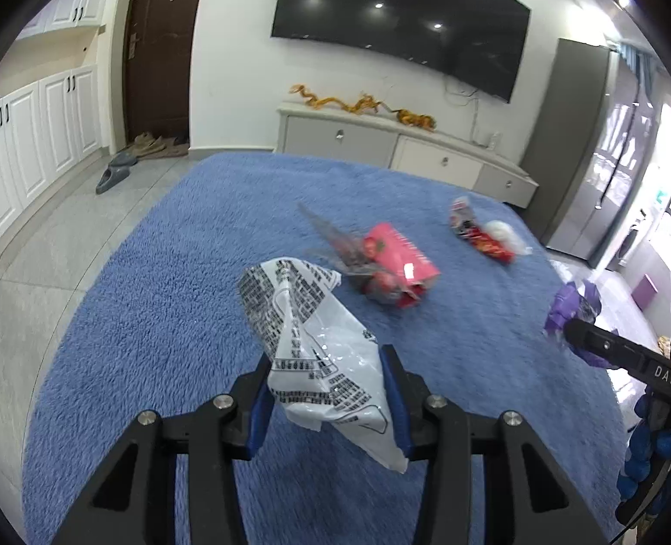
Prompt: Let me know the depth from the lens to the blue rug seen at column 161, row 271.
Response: 195 mm

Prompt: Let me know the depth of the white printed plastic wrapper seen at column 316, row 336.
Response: 98 mm

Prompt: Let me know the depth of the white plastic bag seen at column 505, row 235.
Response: 281 mm

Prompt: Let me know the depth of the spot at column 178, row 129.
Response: 1710 mm

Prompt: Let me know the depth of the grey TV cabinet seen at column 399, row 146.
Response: 1310 mm

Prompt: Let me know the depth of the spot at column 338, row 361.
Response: 94 mm

